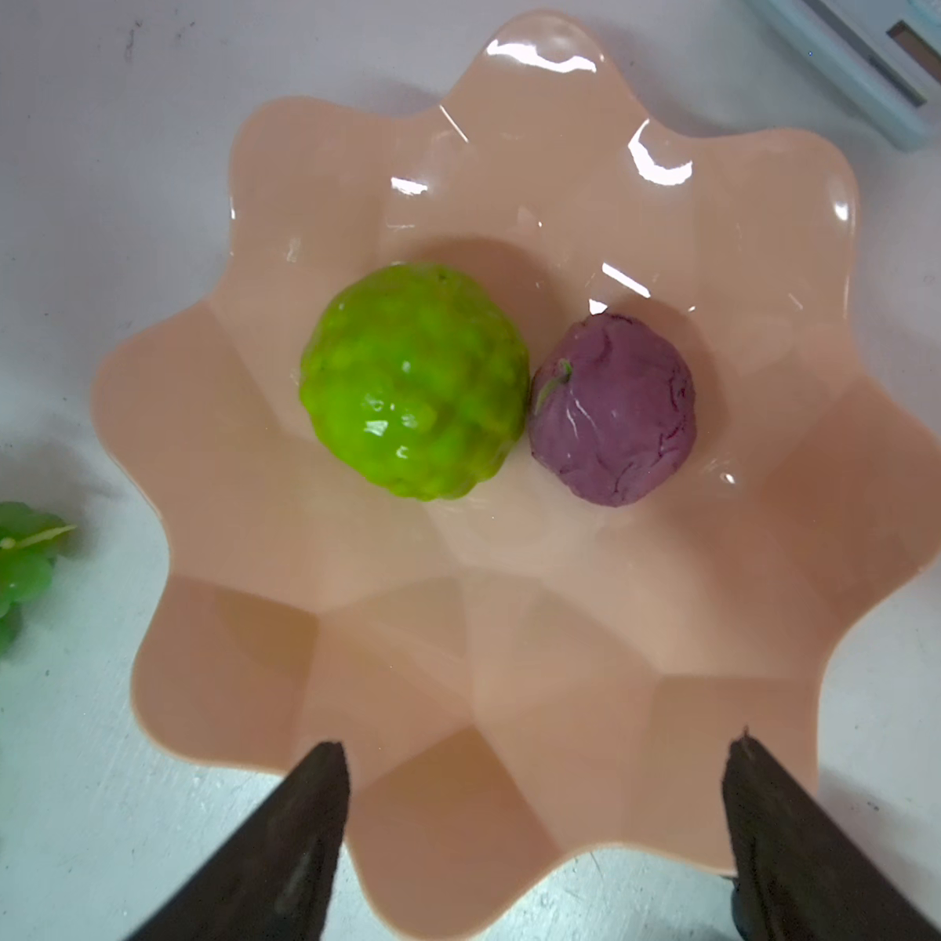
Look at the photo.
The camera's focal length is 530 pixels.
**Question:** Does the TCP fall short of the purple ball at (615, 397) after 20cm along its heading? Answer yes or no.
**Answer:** no

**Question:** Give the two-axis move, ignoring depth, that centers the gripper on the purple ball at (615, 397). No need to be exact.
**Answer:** Move 3cm right and 3cm up.

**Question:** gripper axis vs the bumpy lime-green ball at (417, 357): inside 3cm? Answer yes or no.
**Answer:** no

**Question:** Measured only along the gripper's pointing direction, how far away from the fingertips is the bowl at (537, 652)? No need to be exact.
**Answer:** Close to 8cm.

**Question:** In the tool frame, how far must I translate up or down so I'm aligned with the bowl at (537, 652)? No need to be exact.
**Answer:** It's 6cm down in the gripper's frame.

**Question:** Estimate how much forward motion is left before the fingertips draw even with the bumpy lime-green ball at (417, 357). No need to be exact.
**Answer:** 9cm from the fingertips.

